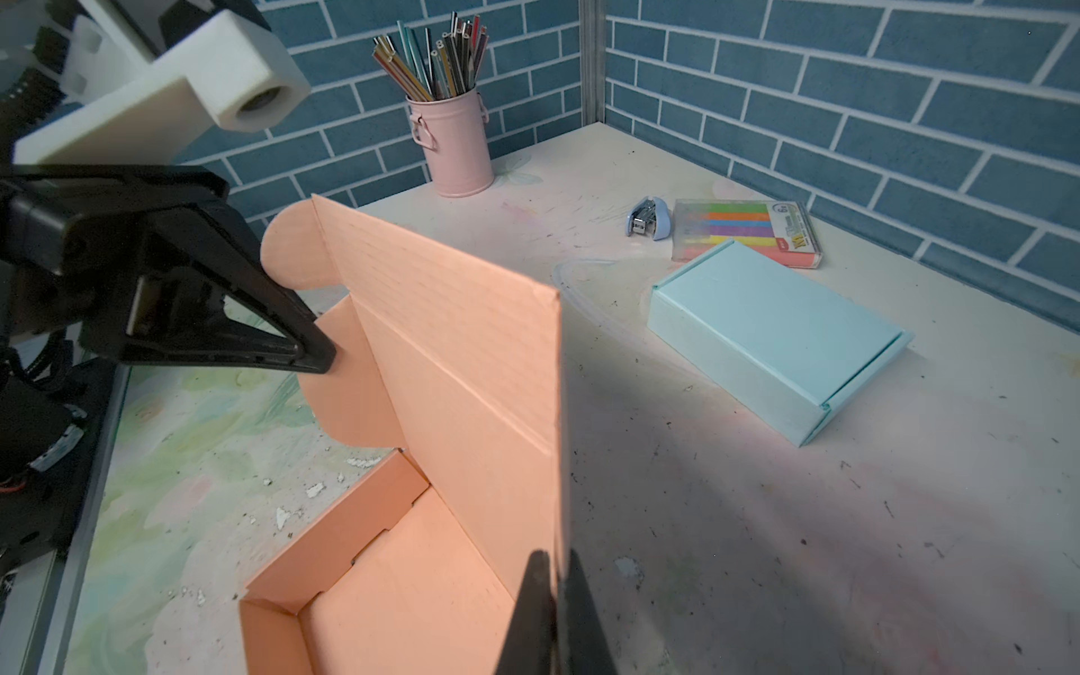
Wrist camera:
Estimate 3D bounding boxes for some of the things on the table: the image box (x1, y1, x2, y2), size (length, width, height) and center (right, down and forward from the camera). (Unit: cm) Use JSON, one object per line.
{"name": "light blue box", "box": [648, 240, 914, 446], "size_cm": [14.9, 10.7, 4.4], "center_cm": [17.7, -0.1, 30.5]}

